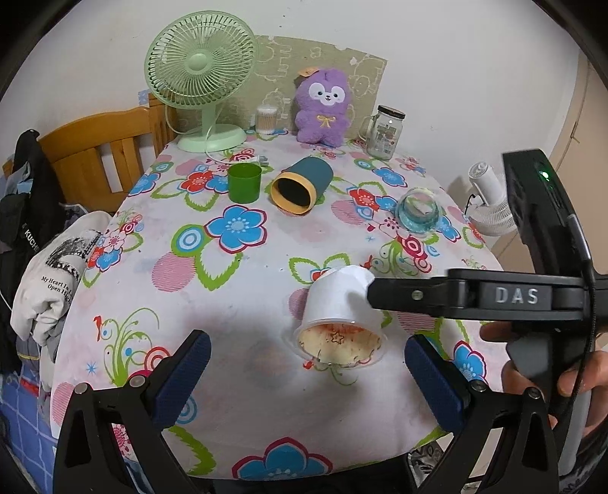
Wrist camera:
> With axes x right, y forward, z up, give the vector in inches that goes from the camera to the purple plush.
(1.7, 18.2, 16.4)
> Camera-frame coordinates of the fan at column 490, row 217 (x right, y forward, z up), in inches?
(26.8, 25.7, 7.0)
